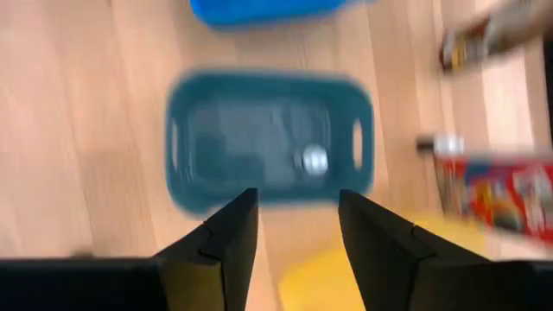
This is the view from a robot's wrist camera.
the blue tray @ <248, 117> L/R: Left
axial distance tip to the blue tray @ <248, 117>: 15.6 cm
